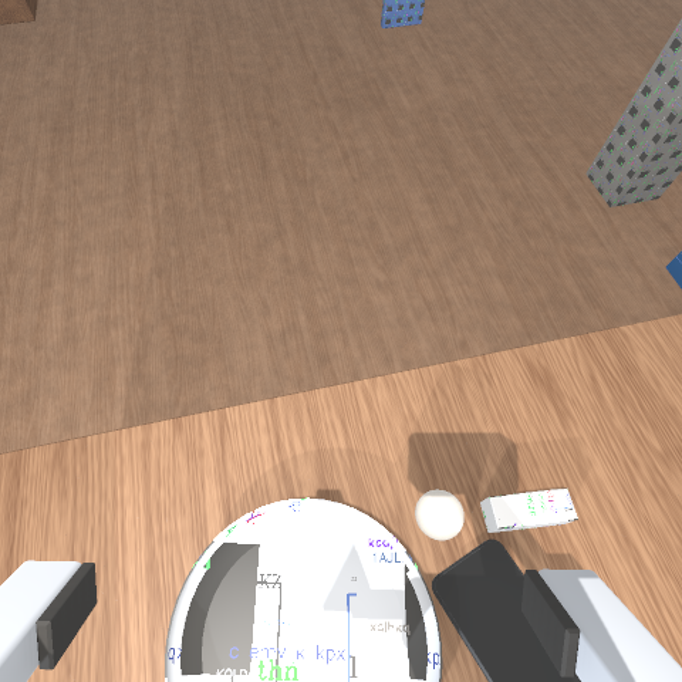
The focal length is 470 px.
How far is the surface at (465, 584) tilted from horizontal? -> 0 degrees
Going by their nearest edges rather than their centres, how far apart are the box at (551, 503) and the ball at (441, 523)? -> 2.3cm
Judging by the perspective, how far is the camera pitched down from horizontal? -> 61 degrees
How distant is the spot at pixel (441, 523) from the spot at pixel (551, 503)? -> 9.9cm
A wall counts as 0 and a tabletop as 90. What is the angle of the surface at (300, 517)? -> 52 degrees
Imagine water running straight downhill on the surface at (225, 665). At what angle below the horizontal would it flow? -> 0 degrees
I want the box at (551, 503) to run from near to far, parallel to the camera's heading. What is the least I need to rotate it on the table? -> 79 degrees
